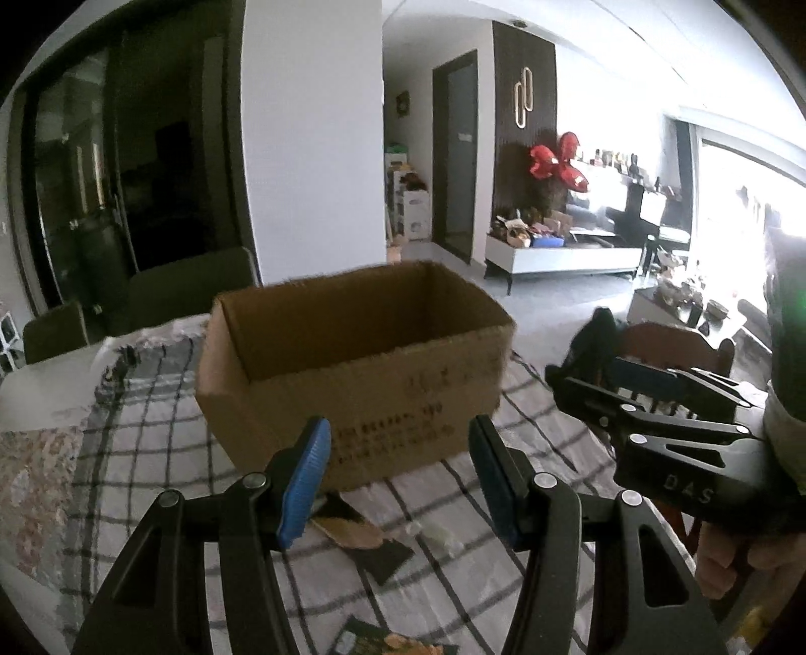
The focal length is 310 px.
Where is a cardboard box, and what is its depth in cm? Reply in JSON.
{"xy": [398, 353], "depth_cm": 18.8}
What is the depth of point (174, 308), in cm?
56.2
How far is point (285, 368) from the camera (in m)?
0.327
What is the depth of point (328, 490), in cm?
25.0
